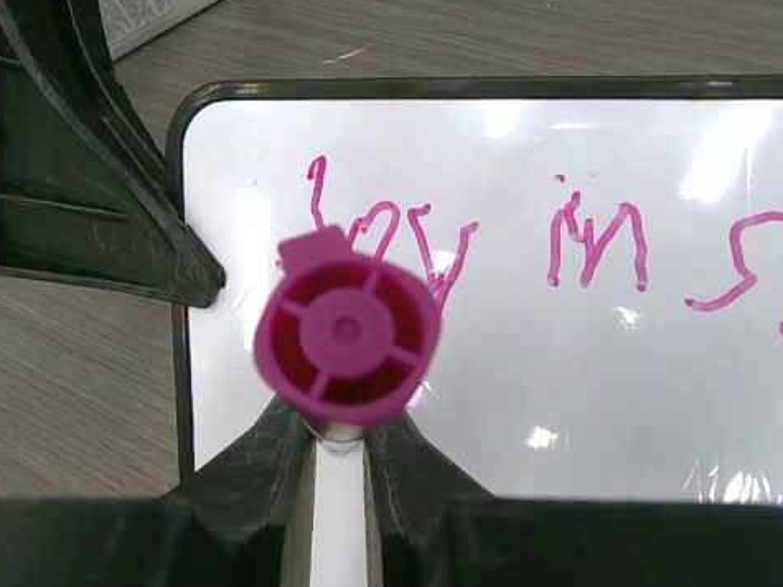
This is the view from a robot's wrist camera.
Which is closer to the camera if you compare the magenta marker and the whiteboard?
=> the magenta marker
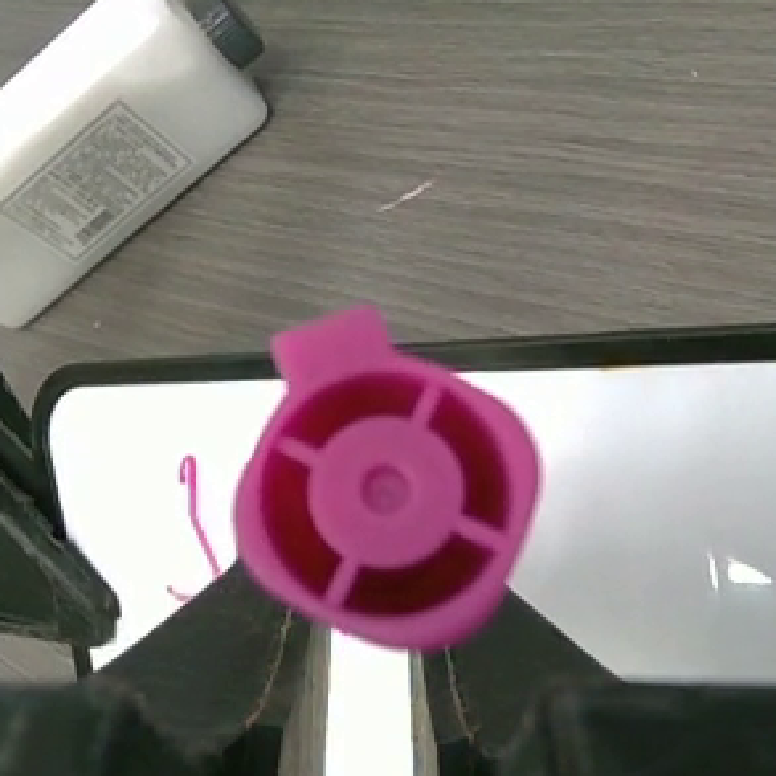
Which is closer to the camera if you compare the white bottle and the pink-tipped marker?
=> the pink-tipped marker
